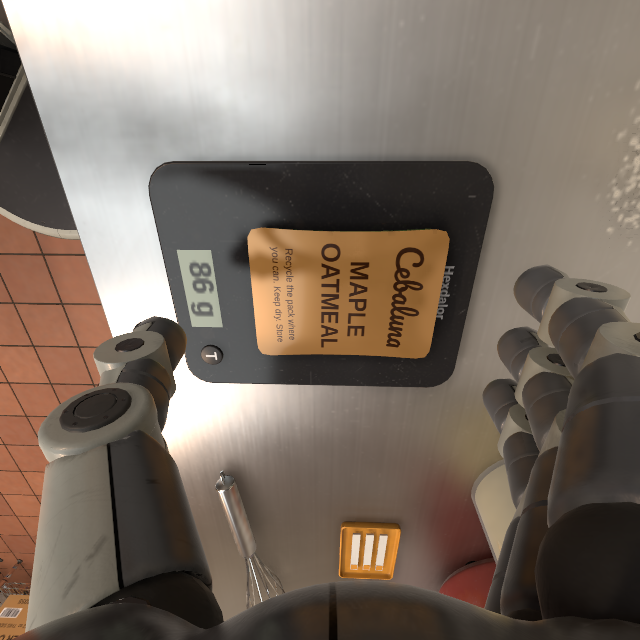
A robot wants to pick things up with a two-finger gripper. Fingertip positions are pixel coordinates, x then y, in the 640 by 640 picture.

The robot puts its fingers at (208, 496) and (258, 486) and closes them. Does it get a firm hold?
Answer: Yes

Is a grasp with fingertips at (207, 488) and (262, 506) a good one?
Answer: Yes

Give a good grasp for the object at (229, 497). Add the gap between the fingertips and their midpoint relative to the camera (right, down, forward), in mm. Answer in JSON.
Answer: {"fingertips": [[210, 505], [263, 493]], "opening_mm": 67, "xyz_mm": [-93, 201, 359]}

